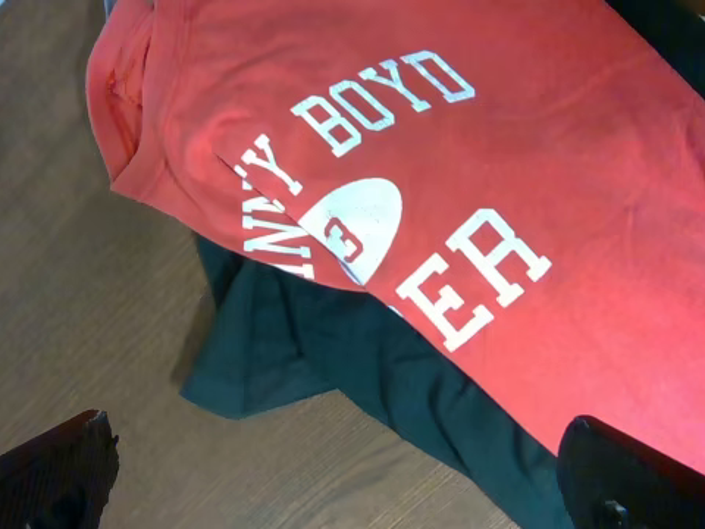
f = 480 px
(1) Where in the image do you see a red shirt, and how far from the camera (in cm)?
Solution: <533, 175>, 27.3 centimetres
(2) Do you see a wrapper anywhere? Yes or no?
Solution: no
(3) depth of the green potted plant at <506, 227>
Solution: green potted plant not found
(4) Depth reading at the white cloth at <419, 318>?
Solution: no white cloth visible
